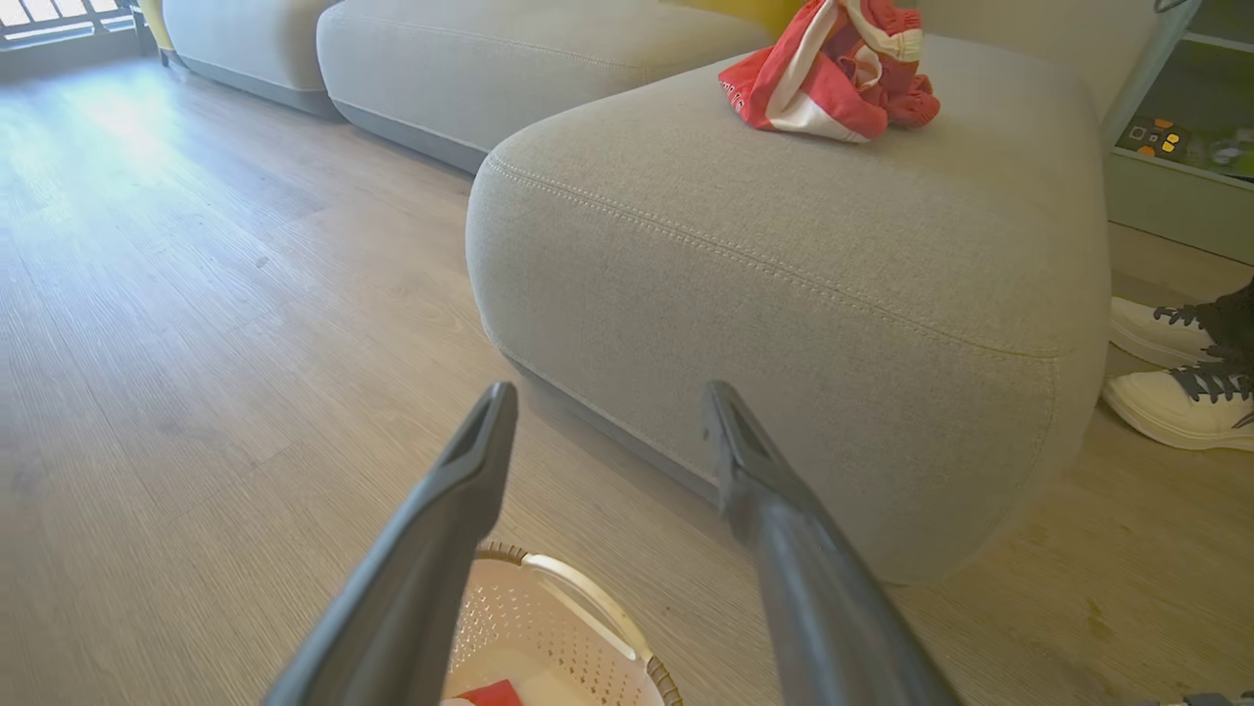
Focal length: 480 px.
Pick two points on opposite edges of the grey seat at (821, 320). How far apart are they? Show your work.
Real size ~ 55.2 cm
Endpoints: (505, 355), (1110, 289)
Size in pixels = sqrt((1110 - 505)**2 + (355 - 289)**2) = 609 px
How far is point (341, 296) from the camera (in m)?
0.836
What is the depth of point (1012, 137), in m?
0.458
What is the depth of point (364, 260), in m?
0.923
